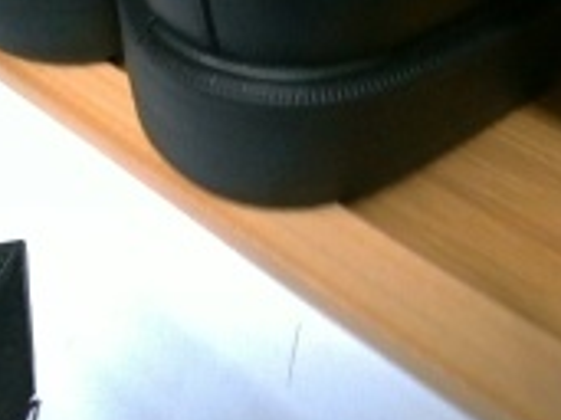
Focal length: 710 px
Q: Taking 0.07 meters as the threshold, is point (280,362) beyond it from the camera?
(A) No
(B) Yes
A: (B) Yes
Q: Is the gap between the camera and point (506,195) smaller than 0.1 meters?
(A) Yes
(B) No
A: (B) No
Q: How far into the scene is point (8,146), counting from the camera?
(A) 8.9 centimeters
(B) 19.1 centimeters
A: (B) 19.1 centimeters
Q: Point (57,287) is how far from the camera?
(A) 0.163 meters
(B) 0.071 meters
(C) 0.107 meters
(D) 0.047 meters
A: (A) 0.163 meters
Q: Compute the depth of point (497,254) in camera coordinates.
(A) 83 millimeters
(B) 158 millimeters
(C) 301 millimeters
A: (B) 158 millimeters
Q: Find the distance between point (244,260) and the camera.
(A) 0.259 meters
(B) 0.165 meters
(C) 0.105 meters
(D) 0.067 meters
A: (B) 0.165 meters
